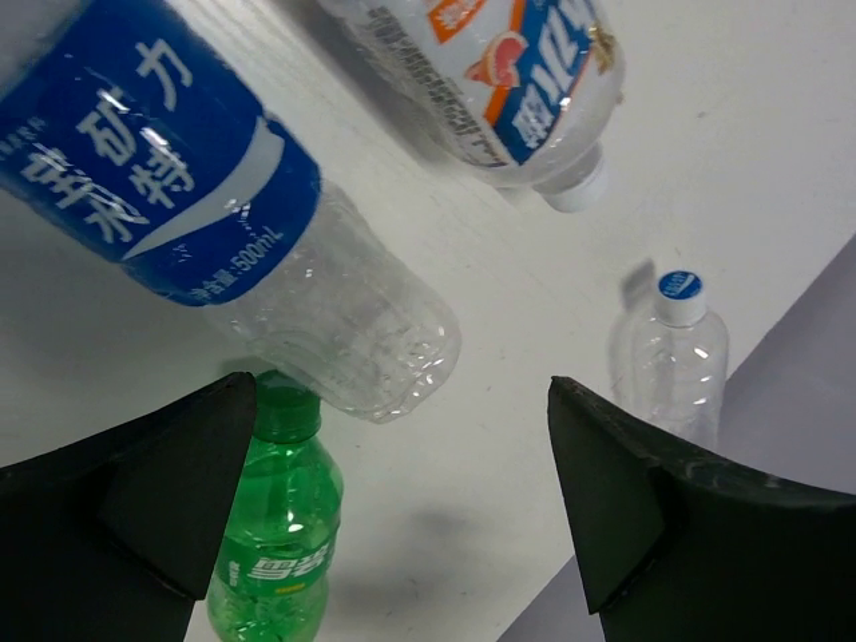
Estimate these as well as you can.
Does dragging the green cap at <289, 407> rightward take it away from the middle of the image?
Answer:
No
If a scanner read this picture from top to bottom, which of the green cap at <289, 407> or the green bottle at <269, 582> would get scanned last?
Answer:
The green bottle
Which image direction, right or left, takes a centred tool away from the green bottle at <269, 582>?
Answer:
Right
